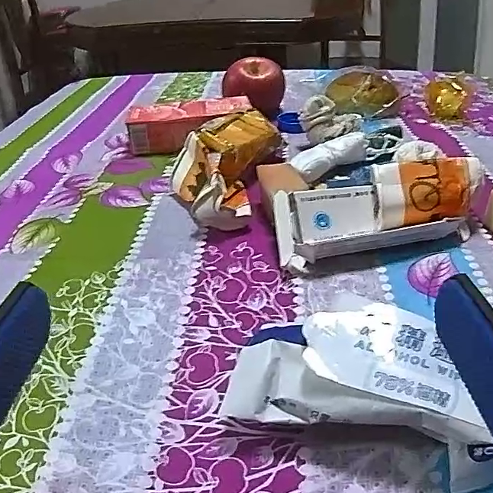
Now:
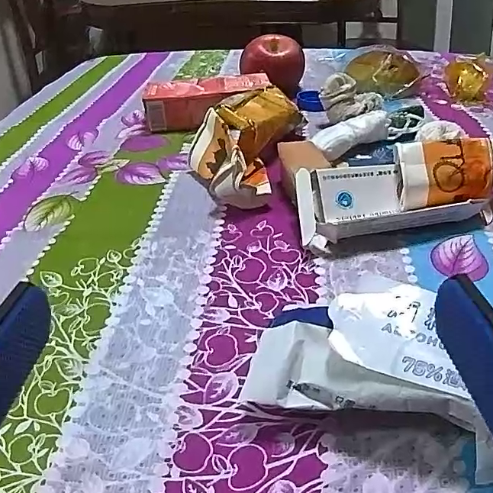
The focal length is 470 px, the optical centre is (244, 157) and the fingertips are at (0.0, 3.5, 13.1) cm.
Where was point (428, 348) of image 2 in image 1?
[400, 363]
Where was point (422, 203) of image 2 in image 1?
[398, 222]
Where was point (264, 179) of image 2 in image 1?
[244, 201]
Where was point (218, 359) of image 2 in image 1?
[199, 377]
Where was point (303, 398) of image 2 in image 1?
[280, 413]
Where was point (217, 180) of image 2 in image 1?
[198, 202]
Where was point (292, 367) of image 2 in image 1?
[269, 383]
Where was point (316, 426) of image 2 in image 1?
[293, 439]
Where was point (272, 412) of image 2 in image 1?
[251, 426]
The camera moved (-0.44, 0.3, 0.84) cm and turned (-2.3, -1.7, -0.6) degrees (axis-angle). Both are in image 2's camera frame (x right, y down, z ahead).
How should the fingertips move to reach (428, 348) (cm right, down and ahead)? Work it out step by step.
Same point in image 1: (400, 363)
Lens distortion: too large to triangulate
Depth ≈ 15.6 cm
Right of the camera ≈ 6.9 cm
Down from the camera ≈ 7.2 cm
Offset = (right, down, depth) − fingertips = (6.9, 7.2, 15.6) − (0.0, 3.5, 13.1) = (6.9, 3.7, 2.5) cm
Between the fingers? no
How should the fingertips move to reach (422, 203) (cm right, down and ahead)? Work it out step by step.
Same point in image 1: (398, 222)
Lens distortion: too large to triangulate
Depth ≈ 29.7 cm
Right of the camera ≈ 11.9 cm
Down from the camera ≈ 3.1 cm
Offset = (right, down, depth) − fingertips = (11.9, 3.1, 29.7) − (0.0, 3.5, 13.1) = (11.9, -0.4, 16.6) cm
Between the fingers? no
